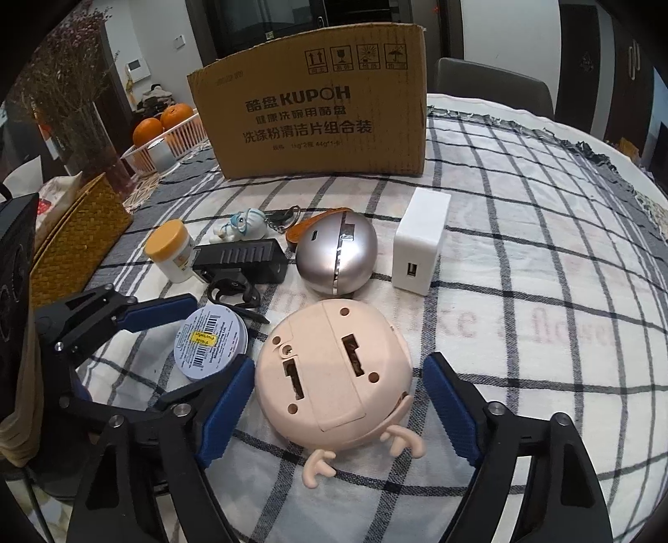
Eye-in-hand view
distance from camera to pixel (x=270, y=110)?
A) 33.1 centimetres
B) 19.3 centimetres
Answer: B)
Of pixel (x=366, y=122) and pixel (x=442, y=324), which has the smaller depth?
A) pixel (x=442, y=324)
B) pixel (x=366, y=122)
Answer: A)
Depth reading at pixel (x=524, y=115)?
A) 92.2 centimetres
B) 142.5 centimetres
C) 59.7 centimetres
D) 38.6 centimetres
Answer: D)
